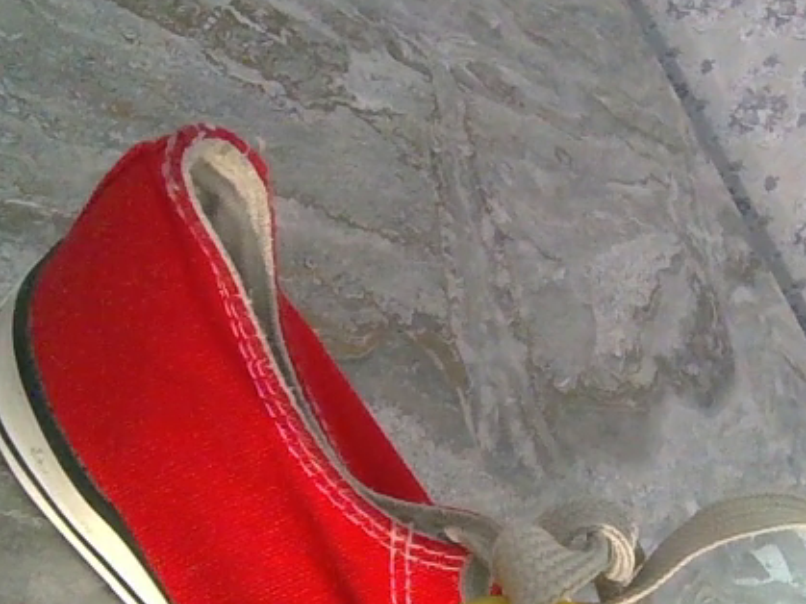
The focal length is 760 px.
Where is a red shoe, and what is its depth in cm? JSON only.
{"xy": [174, 414], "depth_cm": 13.3}
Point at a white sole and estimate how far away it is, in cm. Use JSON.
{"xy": [54, 491], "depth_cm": 14.3}
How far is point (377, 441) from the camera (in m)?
0.18
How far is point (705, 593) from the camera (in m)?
0.32
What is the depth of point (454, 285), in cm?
28.6
